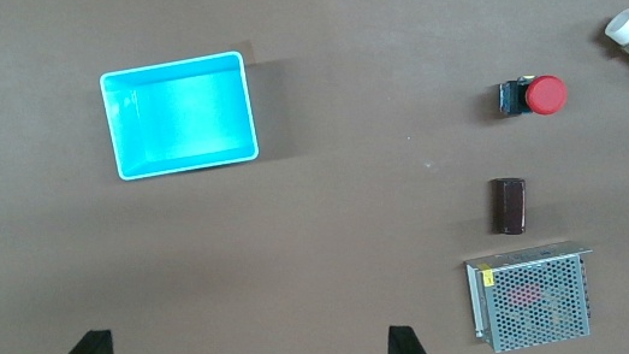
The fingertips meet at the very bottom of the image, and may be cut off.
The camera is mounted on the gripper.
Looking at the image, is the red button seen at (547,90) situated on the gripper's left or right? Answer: Should be right.
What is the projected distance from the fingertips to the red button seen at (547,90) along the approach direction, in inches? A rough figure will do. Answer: 12 inches more.
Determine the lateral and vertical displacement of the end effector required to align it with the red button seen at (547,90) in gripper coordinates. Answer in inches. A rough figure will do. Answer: Shift 11 inches right and 4 inches up.
